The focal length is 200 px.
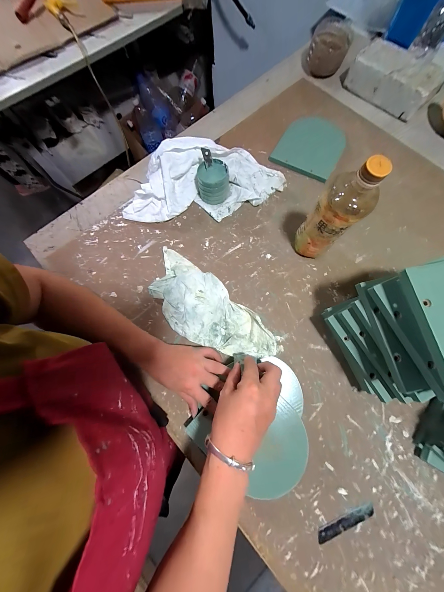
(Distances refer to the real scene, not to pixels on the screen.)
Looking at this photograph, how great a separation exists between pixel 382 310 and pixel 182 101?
5.188ft

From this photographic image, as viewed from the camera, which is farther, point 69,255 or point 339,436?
point 69,255

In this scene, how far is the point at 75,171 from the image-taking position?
1.242 meters

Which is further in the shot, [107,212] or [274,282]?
[107,212]

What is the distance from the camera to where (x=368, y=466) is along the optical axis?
0.331 meters

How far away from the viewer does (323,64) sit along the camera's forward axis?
551 mm

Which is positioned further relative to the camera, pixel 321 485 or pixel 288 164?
pixel 288 164

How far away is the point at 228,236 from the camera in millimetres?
445

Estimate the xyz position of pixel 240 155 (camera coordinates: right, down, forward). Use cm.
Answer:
(4.3, -33.6, 47.6)

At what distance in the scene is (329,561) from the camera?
30.2cm

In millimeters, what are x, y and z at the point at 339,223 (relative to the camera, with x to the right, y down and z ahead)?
(175, -108, 296)

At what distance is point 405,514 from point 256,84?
1.001m

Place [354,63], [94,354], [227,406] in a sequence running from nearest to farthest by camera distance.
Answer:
1. [94,354]
2. [227,406]
3. [354,63]

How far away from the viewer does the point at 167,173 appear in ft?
1.374

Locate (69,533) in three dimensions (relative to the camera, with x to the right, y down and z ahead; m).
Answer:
(-0.112, 0.175, 0.146)

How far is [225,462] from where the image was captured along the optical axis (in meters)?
0.224

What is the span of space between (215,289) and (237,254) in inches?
4.07

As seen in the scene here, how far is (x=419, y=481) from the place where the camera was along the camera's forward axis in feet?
1.070

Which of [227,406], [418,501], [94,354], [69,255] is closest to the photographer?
[94,354]

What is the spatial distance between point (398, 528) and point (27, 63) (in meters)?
1.561

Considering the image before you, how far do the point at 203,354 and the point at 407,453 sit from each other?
1.255ft

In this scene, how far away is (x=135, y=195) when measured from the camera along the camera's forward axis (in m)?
0.459

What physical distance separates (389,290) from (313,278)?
0.172 m
